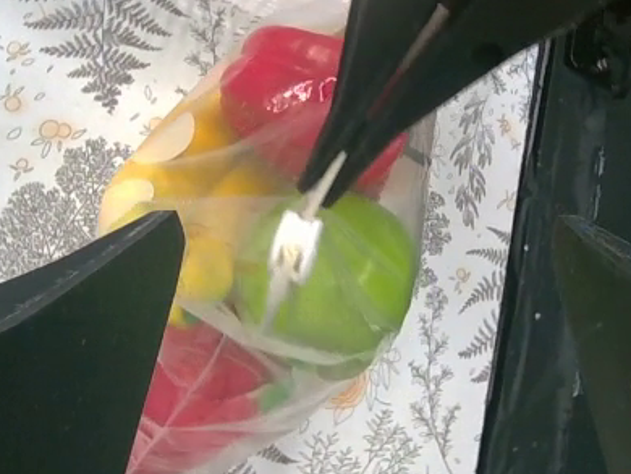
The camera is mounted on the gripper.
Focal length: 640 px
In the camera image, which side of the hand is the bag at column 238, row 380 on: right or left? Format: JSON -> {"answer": "left"}
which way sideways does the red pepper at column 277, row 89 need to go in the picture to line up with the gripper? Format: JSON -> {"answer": "right"}
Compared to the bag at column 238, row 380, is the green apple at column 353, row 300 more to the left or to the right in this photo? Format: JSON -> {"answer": "right"}
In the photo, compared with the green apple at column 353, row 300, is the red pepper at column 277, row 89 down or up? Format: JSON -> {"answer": "up"}
